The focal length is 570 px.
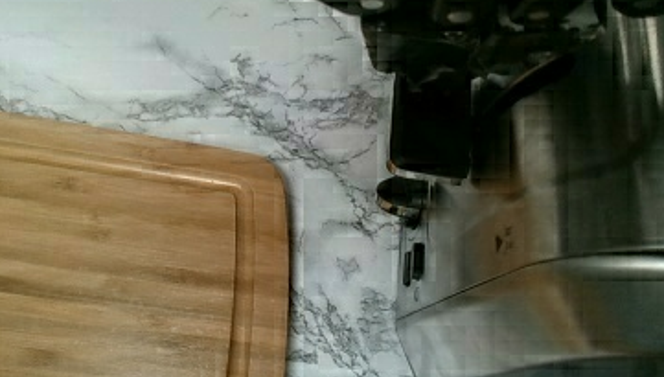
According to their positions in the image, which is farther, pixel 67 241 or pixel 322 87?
pixel 322 87

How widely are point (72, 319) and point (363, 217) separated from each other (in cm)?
15.0

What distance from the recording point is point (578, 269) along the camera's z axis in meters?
0.140

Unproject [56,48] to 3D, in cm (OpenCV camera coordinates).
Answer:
(-15.6, -7.9, 32.2)

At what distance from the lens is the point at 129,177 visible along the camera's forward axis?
0.925 feet

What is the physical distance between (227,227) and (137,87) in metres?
0.103

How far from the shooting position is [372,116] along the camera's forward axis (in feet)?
1.086

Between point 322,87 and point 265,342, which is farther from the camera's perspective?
point 322,87

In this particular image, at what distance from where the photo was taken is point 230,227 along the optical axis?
0.920ft

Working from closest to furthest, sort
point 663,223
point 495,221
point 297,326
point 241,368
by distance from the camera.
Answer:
point 663,223
point 495,221
point 241,368
point 297,326

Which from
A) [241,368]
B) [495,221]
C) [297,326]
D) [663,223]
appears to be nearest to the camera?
[663,223]

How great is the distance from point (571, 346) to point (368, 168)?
18.6 cm

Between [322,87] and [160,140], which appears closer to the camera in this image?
[160,140]

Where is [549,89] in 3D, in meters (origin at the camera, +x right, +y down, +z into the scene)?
(0.059, -0.027, 0.154)

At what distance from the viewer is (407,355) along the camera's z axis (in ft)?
0.829

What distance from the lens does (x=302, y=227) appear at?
0.303 meters

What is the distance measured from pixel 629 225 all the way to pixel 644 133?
2.3 centimetres

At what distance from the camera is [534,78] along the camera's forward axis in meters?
0.159

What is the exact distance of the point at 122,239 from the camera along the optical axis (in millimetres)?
271

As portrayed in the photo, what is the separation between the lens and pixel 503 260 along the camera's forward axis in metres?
0.160

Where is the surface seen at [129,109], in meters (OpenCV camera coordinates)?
(-0.111, -0.044, 0.314)

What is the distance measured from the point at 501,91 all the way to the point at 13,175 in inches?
9.07

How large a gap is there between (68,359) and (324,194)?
14.6cm
